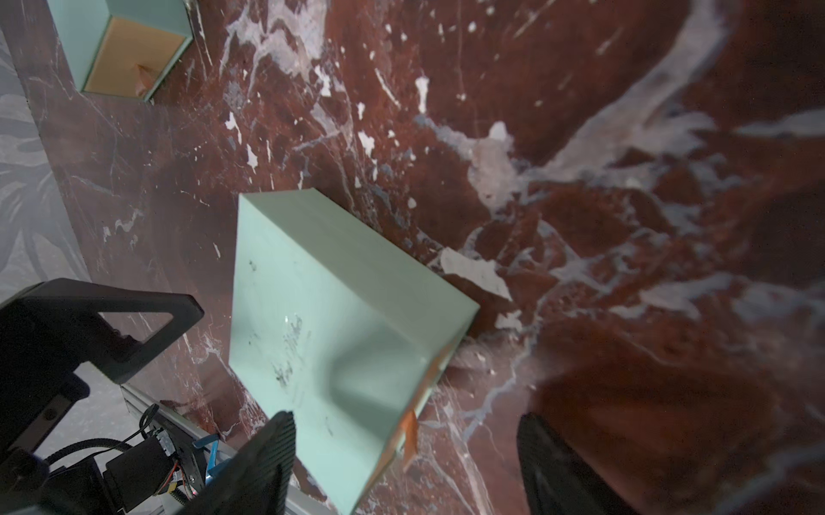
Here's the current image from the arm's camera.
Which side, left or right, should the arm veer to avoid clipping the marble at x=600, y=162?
left
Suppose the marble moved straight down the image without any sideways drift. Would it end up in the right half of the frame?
yes
